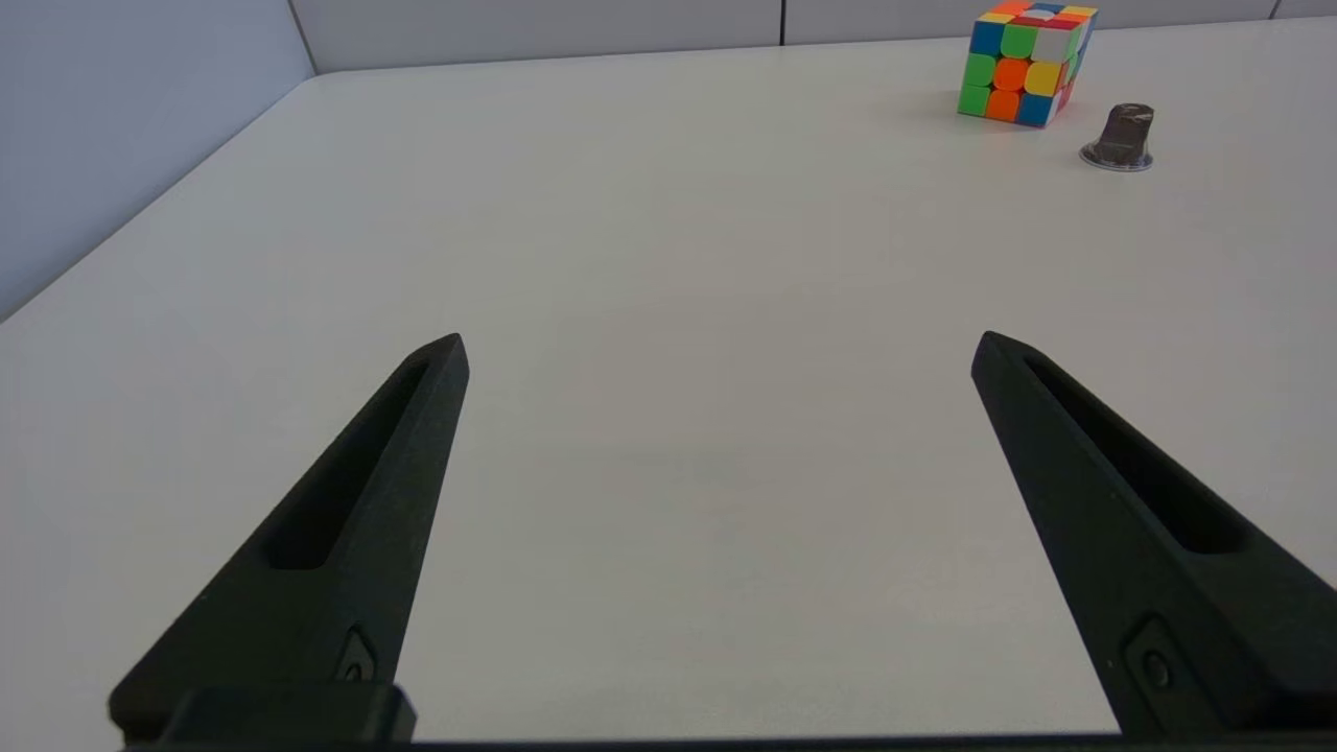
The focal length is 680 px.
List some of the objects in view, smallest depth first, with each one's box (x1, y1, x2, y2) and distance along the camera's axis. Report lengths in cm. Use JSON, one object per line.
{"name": "dark metal knob", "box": [1079, 103, 1154, 171], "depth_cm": 36.3}
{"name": "colorful rubik's cube", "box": [959, 0, 1097, 126], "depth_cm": 40.4}

